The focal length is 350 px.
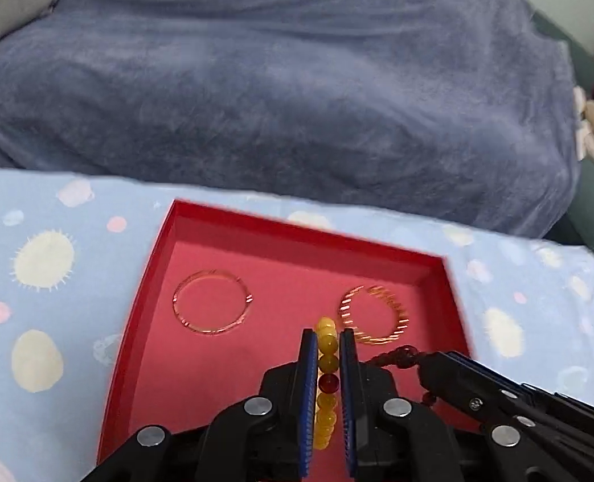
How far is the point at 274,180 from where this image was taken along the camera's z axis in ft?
2.594

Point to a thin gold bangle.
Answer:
(212, 302)

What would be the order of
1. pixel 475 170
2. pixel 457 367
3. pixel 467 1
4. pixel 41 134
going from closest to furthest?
pixel 457 367 < pixel 41 134 < pixel 475 170 < pixel 467 1

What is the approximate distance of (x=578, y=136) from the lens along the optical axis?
98.4 centimetres

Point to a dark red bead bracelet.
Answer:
(393, 356)

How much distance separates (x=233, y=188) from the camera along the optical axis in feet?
2.590

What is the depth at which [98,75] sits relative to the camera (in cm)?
58.5

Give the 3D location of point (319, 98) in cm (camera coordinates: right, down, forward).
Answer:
(4.5, -30.6, 70.7)

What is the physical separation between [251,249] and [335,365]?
18.7 centimetres

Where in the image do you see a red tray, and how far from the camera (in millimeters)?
(302, 234), 285 millimeters

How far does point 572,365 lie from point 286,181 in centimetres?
66.7

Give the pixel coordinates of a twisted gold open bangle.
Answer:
(376, 313)

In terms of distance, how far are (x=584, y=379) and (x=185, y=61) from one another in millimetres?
877

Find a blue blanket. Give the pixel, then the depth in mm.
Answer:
[270,49], 766 mm

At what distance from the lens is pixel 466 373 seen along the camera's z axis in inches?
5.22

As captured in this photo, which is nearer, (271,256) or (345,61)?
(271,256)

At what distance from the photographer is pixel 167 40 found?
2.284ft

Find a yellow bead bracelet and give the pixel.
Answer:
(327, 350)

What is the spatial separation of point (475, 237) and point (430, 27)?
2.900 feet

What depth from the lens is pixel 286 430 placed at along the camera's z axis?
0.073m

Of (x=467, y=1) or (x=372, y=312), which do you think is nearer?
(x=372, y=312)

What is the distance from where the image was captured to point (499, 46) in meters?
0.991

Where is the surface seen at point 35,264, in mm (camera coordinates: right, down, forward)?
(-224, 18, 238)
